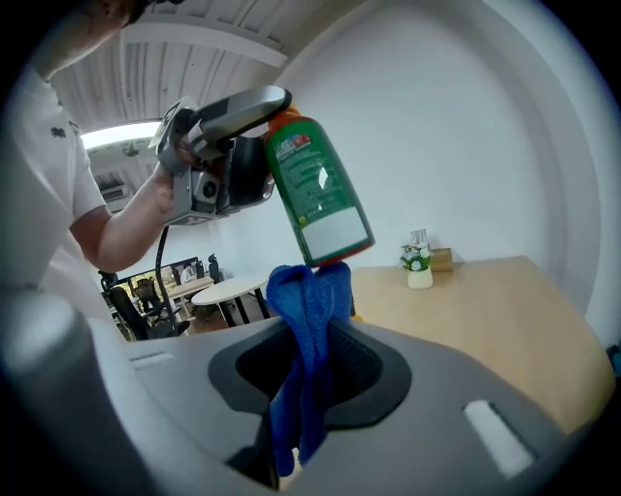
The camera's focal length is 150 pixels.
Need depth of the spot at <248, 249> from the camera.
Around 7.8 feet
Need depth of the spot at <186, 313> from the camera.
Around 8.0 feet
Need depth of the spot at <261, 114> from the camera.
Around 0.3 feet
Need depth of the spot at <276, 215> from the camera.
Around 5.1 feet
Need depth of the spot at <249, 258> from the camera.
Around 8.0 feet
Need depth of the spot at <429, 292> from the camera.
Around 1.5 feet
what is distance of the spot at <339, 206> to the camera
Around 0.3 feet
